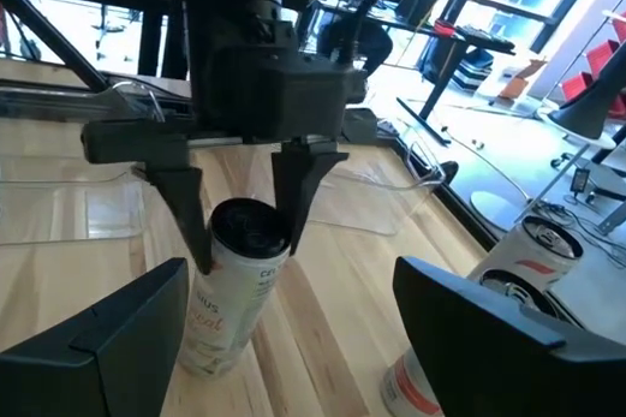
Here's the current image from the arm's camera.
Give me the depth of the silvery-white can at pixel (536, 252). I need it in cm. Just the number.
34.0
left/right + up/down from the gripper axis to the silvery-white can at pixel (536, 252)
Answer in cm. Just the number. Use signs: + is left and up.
[-23.3, -10.3]
